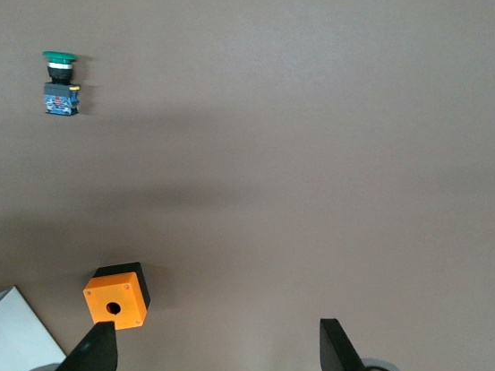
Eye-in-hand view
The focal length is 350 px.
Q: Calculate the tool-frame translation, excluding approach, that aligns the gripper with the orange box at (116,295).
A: Move the gripper 170 millimetres to the left and 123 millimetres down.
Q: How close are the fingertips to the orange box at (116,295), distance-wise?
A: Distance is 397 millimetres.
